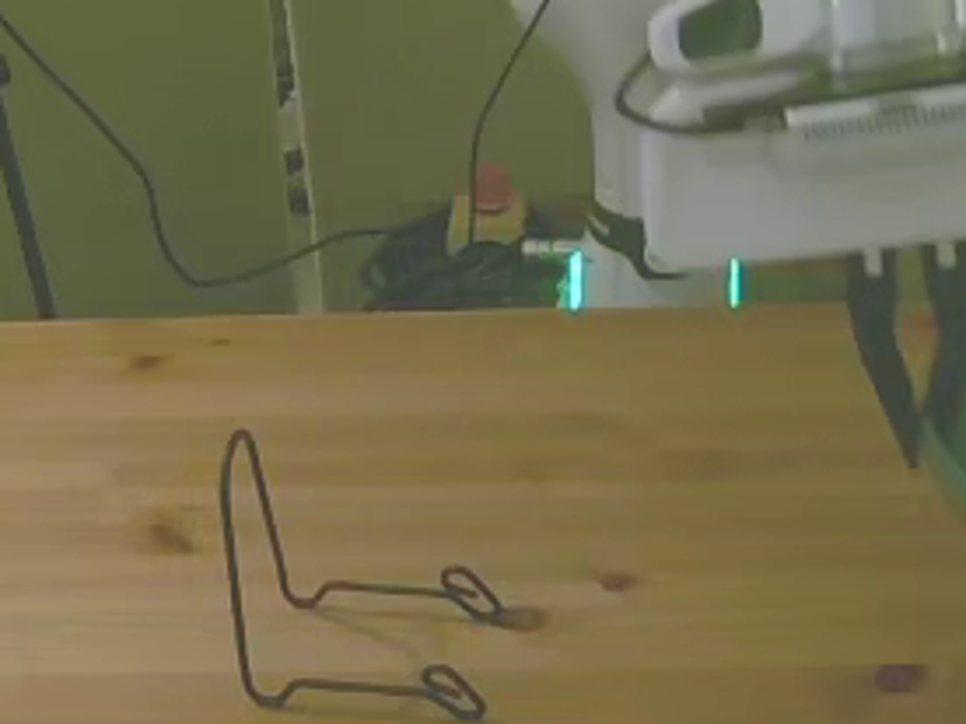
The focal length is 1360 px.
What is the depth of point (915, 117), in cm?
50.2
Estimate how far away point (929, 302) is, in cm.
53.1
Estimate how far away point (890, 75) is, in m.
0.485
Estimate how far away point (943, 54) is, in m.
0.484
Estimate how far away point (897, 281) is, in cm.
53.1
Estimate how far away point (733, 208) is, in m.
0.531
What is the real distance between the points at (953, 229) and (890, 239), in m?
0.023
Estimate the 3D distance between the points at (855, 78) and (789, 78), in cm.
2.4
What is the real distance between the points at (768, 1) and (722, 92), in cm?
3.8
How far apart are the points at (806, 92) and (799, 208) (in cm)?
4.4
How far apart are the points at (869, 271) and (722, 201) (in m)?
0.064
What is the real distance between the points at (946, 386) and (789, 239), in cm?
8.8
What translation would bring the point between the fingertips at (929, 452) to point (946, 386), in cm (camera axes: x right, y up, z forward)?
-0.1, 2.7, -2.4
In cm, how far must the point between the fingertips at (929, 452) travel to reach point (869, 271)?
8.7
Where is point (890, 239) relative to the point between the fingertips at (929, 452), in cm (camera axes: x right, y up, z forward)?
-3.1, 8.3, -4.7
